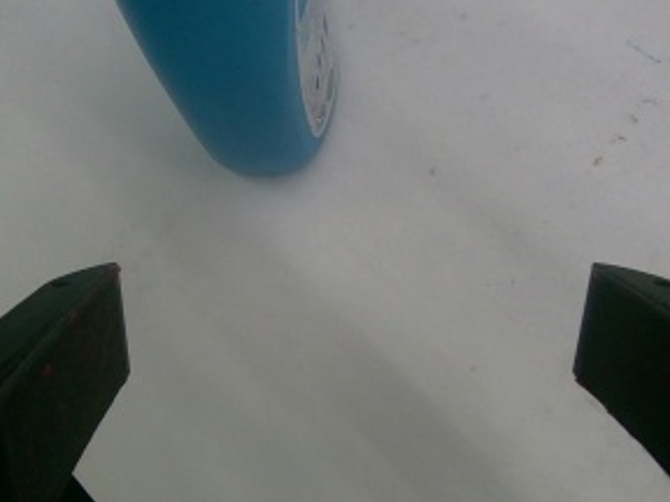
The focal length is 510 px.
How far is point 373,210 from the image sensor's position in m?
0.211

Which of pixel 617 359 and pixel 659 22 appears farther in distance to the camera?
pixel 659 22

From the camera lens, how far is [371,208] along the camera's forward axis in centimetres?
21.1

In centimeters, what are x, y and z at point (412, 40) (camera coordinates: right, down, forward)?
(3.3, -9.1, 22.0)

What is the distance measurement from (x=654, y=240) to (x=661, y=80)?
0.064 metres

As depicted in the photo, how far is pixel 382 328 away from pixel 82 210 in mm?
144

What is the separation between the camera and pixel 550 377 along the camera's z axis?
0.193 meters

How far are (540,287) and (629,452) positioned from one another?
65 mm

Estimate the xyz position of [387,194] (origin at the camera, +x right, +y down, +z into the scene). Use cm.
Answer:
(2.1, -2.3, 21.1)

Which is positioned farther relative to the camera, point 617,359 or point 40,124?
point 40,124

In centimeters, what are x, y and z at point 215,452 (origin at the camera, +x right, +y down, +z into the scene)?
(-4.9, 8.1, 20.1)

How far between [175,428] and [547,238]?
0.168 metres

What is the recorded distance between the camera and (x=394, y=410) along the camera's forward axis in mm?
197

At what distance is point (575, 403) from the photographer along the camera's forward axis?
19.0 centimetres

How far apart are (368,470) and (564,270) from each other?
0.107m

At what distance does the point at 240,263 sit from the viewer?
0.213 metres

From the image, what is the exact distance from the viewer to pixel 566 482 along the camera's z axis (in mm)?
186

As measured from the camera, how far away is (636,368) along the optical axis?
0.086 meters

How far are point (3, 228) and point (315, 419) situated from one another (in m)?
0.167

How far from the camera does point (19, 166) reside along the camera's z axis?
22.9 cm
